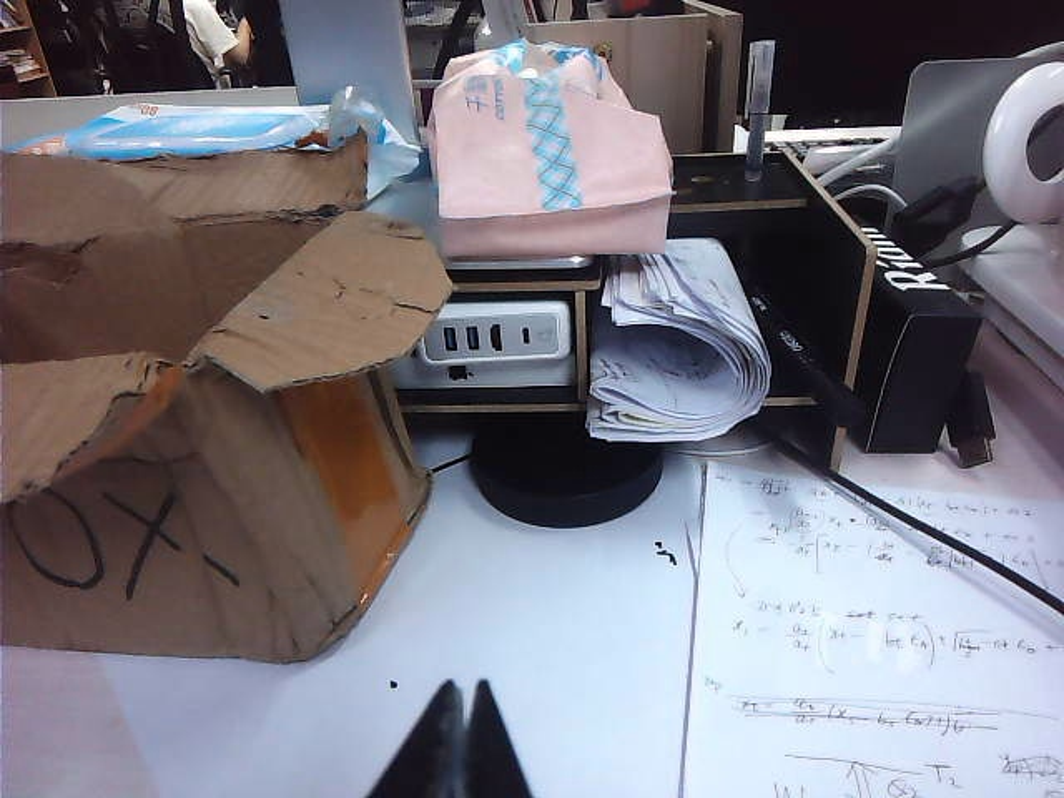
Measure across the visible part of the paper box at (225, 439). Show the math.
Real size ~ 21.6 cm
Endpoints: (225, 157), (225, 654)
Size in the image = 654 - 157 = 497 px
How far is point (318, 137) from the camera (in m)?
0.336
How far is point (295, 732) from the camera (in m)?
0.271
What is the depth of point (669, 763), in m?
0.254
